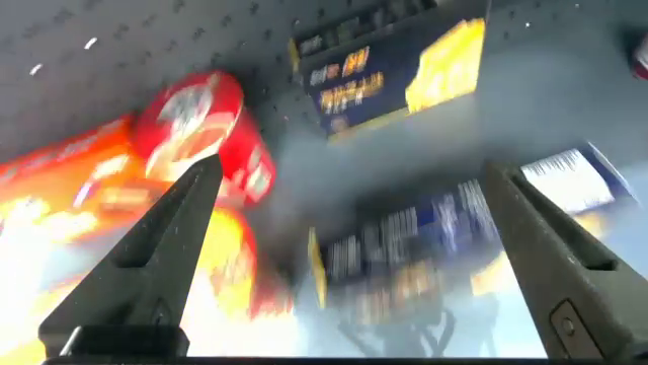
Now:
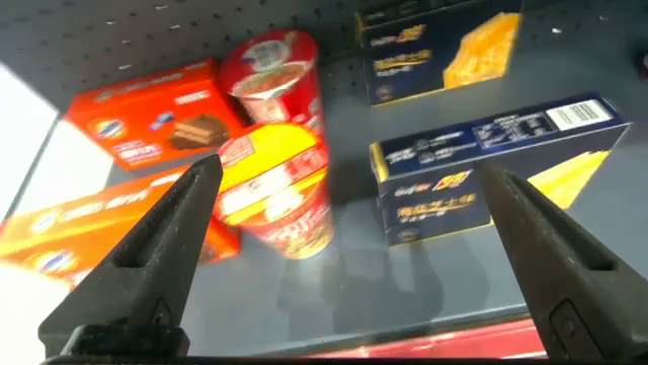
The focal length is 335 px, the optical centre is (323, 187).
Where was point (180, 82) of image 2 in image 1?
[93, 150]
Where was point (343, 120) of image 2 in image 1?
[298, 158]
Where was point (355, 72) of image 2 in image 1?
[304, 104]
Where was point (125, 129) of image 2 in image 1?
[44, 205]
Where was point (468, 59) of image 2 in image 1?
[432, 75]
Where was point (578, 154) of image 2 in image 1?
hidden
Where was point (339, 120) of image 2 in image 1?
[294, 158]
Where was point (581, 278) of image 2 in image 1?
on the gripper
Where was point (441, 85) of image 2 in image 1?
[404, 106]
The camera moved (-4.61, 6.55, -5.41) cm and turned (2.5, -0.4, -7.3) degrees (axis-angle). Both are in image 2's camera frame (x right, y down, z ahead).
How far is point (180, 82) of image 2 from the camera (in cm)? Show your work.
Same point in image 1: (93, 150)
Lens distortion: small
With the camera's turn undone = (93, 150) rotated by (-2.5, 0.4, 7.3) degrees = (103, 136)
Shift in x = 103 - 180 = -77 px
Pixels from centre = 103 - 323 = -220 px
Depth = (focal length × move right - pixels from centre × move ahead) / shift = (335 × (-4.61) - (-220) × (-5.41)) / (-77) = (-1544.35 - 1190.2) / (-77) = -2734.55 / (-77) = 35.5 cm
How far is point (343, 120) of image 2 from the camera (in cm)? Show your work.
Same point in image 1: (298, 158)
Lens distortion: small
With the camera's turn undone = (298, 158) rotated by (-2.5, 0.4, 7.3) degrees = (303, 170)
Shift in y = 170 - 120 = 50 px
Pixels from centre = 170 - 187 = -17 px
Depth = (focal length × move down - pixels from centre × move ahead) / shift = (335 × 6.55 - (-17) × (-5.41)) / 50 = (2194.25 - 91.97) / 50 = 2102.28 / 50 = 42.0 cm
